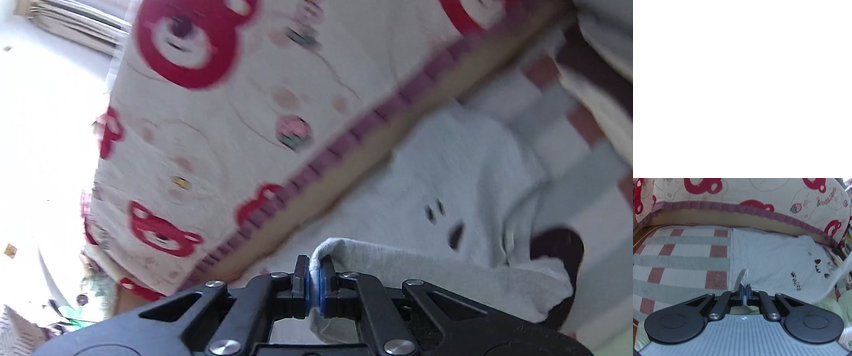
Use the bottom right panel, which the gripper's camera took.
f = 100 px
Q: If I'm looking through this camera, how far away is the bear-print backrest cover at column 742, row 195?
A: The depth is 42.9 cm.
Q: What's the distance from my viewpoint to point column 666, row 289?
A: The depth is 23.9 cm.
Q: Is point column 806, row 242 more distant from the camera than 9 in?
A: Yes.
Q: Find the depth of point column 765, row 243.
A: Roughly 48.6 cm.
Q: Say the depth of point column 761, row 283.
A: Around 32.7 cm.
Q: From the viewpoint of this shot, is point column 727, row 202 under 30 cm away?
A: No.
